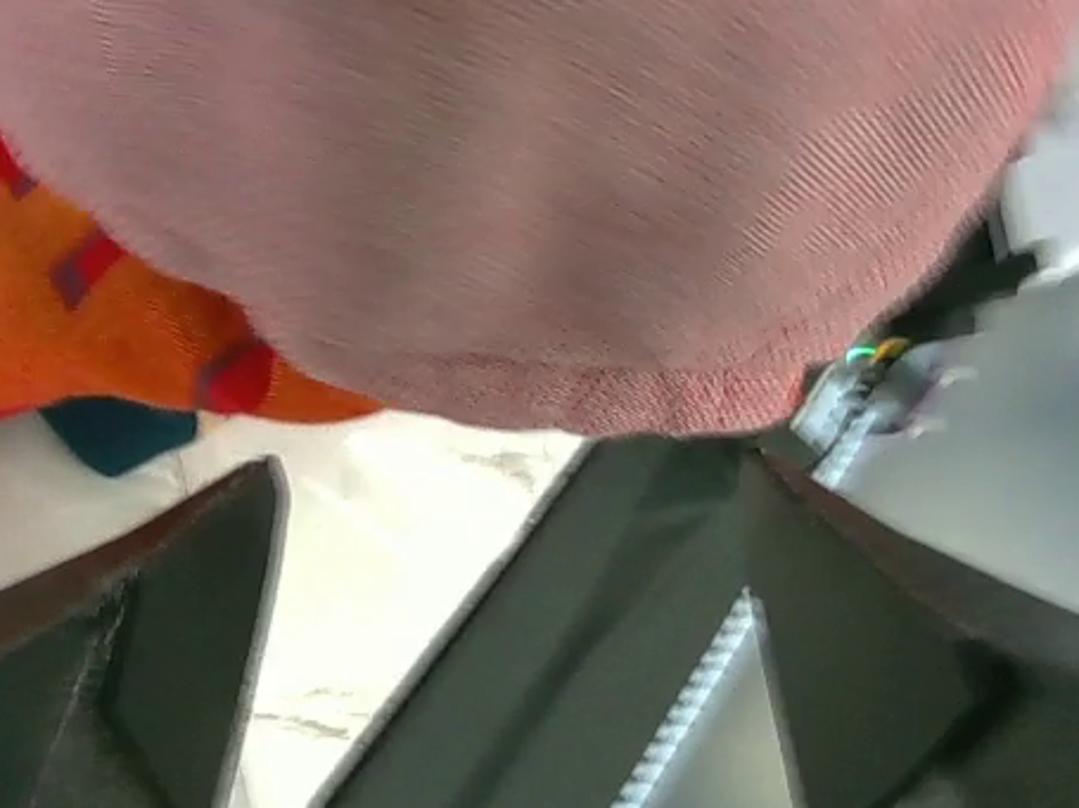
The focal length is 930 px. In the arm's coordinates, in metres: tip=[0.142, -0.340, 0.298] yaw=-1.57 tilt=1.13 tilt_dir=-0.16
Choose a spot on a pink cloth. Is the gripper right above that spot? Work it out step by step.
Pink cloth: pixel (506, 103)
Spot straight below the gripper: (317, 545)
Error right in the image ≈ -0.018 m, after correcting for the viewing angle (in raw pixels, the point is right of the landing spot)
Error up in the image ≈ 0.035 m
Image right, in the arm's axes = (cos(yaw), sin(yaw)) = (cos(-1.57), sin(-1.57)) = (0.001, -1.000)
Image up, in the arm's axes = (-sin(yaw), cos(yaw)) = (1.000, 0.001)
Move = error right * image right + error up * image up = -0.018 * (0.001, -1.000) + 0.035 * (1.000, 0.001) = (0.035, 0.018) m
New position = tip + move = (0.142, -0.340) + (0.035, 0.018) = (0.177, -0.322) m
Distance to move = sqrt(0.035^2 + 0.018^2) = 0.039 m
Lined up (within 0.02 m)? 0.039 >= 0.02, so no
